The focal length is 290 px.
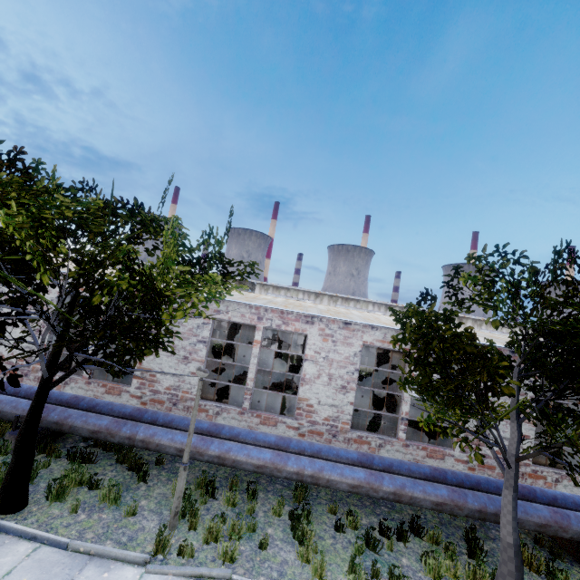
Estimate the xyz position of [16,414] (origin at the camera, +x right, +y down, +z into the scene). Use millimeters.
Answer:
(-7261, 3312, 7707)

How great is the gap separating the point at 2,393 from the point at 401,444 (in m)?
13.0

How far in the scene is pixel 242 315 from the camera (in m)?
11.0

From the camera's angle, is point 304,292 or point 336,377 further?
point 304,292

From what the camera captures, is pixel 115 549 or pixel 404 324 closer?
pixel 115 549

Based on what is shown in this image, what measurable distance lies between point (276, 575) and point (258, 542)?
0.83 meters

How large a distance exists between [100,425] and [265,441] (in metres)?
4.40

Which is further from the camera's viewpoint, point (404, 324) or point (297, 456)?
point (404, 324)

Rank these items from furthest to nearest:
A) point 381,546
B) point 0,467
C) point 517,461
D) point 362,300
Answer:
point 362,300
point 0,467
point 381,546
point 517,461

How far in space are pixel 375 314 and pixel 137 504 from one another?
41.9 ft

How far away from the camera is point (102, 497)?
6496 mm

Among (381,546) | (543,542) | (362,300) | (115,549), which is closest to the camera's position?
(115,549)

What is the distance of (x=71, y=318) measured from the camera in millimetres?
4816

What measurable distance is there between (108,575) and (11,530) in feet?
7.08

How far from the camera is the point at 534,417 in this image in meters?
5.19

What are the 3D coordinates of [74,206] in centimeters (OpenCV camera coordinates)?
(-299, -117, 403)

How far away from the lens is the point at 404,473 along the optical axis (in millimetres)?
8039

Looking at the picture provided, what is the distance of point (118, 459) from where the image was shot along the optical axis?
8.05 m

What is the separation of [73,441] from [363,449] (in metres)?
9.36

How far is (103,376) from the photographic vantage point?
12500mm

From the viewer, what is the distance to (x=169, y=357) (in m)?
11.0

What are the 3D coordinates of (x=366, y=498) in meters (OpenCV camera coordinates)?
(2.22, 6.06, 8.41)

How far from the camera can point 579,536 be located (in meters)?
6.76
